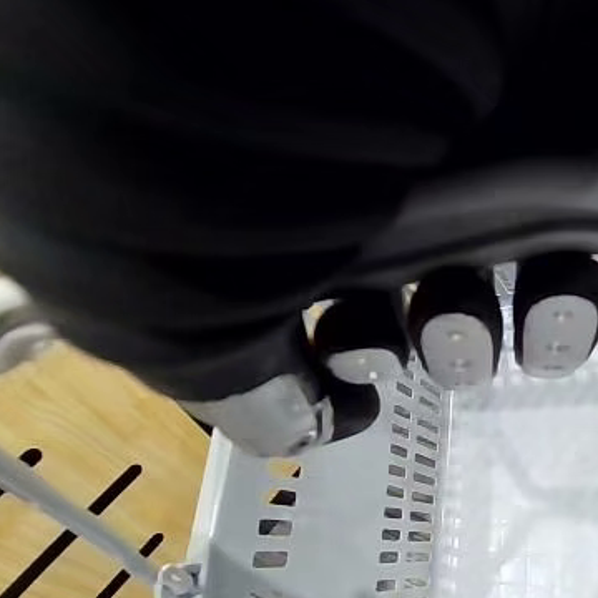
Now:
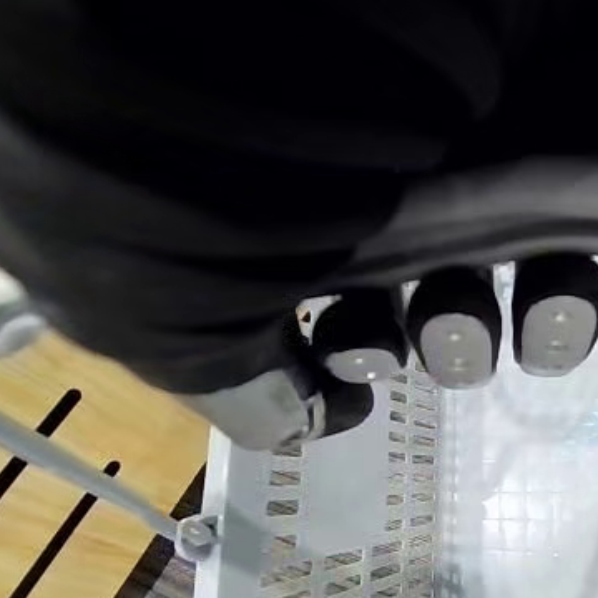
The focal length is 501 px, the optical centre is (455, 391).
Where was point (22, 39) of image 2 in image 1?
on the gripper
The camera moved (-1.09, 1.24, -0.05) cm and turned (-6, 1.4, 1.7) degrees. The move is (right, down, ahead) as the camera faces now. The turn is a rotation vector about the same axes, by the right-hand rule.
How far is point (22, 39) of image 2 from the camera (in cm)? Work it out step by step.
In image 1: it moves with the camera, so can't triangulate
Depth ~ 3.8 cm
